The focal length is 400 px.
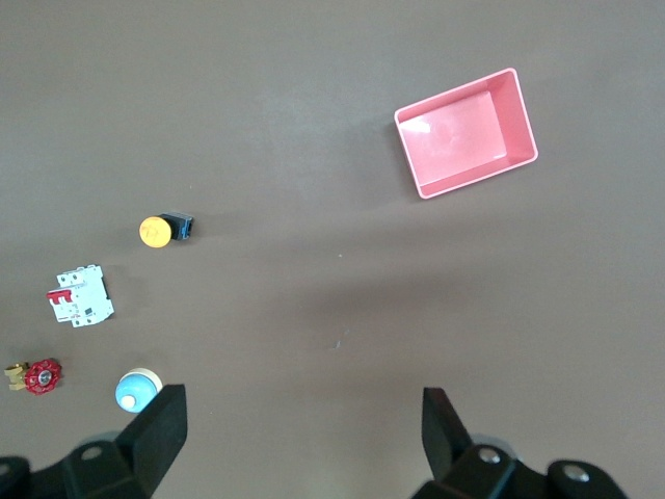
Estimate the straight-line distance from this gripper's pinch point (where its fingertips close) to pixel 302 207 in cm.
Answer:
41.5

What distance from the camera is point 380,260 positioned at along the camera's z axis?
22.42 inches

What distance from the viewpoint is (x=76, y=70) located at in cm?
53.6

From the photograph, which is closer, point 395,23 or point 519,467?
point 519,467

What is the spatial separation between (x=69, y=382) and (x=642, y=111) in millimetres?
913

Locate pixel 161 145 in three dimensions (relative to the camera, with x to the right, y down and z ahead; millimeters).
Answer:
(-239, -146, 551)

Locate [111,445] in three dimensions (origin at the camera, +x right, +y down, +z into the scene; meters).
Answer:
(-0.061, 0.053, 0.109)

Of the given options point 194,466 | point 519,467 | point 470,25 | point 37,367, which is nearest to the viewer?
point 519,467

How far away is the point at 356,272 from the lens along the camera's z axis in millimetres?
574

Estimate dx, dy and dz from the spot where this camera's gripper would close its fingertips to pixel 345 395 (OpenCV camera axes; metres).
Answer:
(0.027, 0.160, 0.448)

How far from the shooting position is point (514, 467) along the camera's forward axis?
102 millimetres

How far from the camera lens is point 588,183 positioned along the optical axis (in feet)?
1.76

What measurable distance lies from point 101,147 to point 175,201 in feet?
0.41

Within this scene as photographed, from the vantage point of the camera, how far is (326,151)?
54.4cm

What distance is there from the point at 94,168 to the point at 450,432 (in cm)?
60.4

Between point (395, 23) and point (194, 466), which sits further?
point (194, 466)

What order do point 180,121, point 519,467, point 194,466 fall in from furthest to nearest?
point 194,466 > point 180,121 > point 519,467

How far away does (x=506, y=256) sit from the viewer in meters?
0.56

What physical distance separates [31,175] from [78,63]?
17.1 centimetres

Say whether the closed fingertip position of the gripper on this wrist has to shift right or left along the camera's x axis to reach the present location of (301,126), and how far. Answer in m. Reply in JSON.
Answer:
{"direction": "left", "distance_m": 0.034}

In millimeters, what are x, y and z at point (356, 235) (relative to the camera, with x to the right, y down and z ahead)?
(30, -22, 564)

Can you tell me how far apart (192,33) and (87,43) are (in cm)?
14.3

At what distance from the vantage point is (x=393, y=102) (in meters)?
0.53

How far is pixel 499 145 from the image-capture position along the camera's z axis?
1.738 ft

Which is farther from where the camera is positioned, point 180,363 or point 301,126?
point 180,363

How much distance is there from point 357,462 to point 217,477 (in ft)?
0.76

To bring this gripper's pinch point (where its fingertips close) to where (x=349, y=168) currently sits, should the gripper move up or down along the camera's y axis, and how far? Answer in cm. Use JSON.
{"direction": "up", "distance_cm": 17.1}
